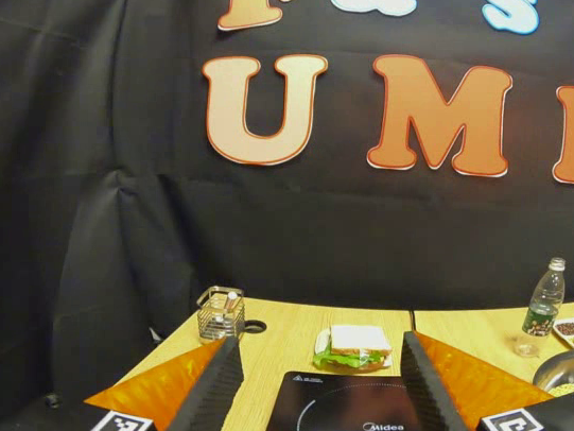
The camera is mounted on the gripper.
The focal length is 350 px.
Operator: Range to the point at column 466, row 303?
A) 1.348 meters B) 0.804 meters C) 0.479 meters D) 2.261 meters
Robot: B) 0.804 meters
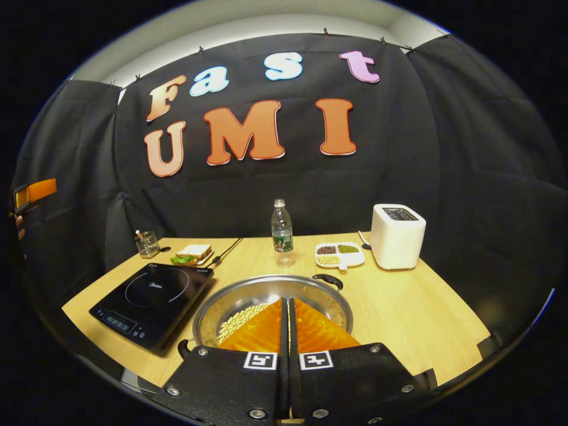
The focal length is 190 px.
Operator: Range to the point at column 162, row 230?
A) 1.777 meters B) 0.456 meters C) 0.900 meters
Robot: C) 0.900 meters
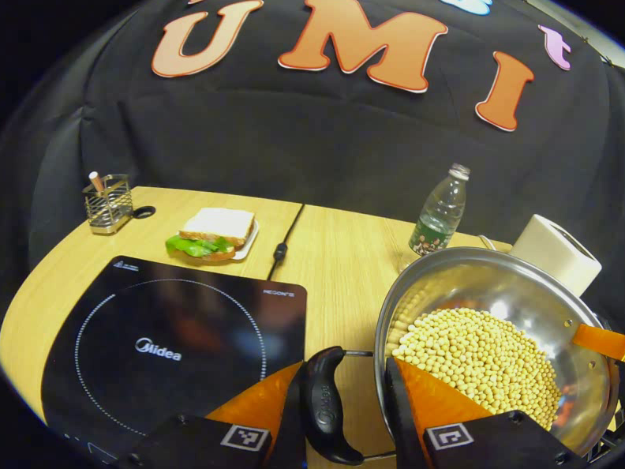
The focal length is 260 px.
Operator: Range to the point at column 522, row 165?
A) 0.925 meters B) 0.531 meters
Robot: B) 0.531 meters
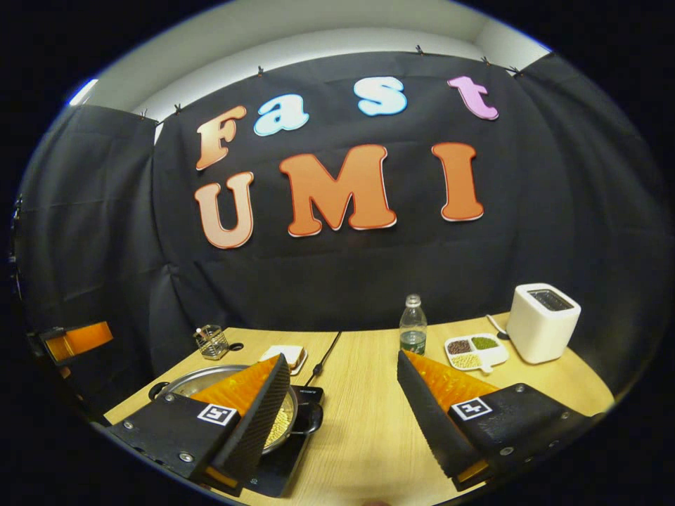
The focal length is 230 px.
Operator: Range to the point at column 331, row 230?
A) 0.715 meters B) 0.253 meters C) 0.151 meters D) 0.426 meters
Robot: A) 0.715 meters
